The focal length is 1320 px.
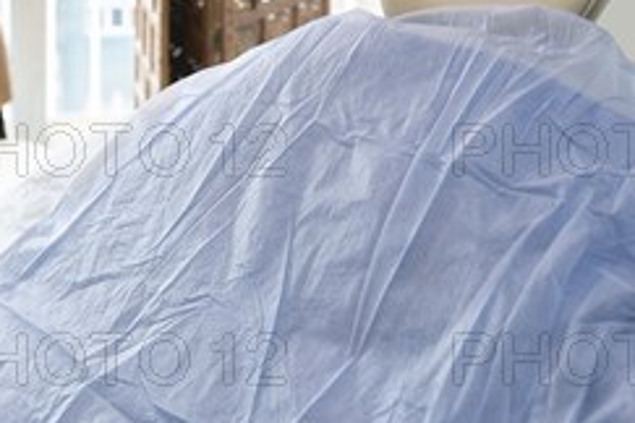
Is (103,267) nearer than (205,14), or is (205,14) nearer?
(103,267)

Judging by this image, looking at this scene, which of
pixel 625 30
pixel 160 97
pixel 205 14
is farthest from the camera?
pixel 205 14

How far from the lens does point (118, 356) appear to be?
3.67 feet

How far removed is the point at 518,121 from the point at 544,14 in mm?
164

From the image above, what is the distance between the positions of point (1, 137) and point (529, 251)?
6.99ft

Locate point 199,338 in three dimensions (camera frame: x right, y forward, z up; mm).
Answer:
(-99, 1107, -106)

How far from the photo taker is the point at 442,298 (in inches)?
40.9

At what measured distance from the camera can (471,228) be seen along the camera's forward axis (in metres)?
1.08

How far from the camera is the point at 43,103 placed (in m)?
3.43

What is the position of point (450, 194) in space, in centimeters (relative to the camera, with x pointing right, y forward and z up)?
(11, 111, 1)

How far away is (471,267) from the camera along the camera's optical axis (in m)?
1.05

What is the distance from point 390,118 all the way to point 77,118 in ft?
9.63

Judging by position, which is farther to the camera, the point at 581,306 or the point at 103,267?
the point at 103,267

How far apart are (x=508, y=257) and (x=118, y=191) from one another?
415mm

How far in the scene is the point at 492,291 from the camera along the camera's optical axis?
3.32 feet

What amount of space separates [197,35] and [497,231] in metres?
2.14

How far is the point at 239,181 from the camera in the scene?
1.22 metres

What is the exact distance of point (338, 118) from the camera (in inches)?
48.7

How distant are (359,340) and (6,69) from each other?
201cm

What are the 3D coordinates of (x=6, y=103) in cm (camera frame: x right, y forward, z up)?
(-69, 289, 24)

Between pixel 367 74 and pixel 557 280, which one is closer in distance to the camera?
pixel 557 280

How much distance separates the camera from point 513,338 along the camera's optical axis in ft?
3.17

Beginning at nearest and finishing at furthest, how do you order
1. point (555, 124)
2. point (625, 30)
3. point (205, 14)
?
point (555, 124) → point (625, 30) → point (205, 14)
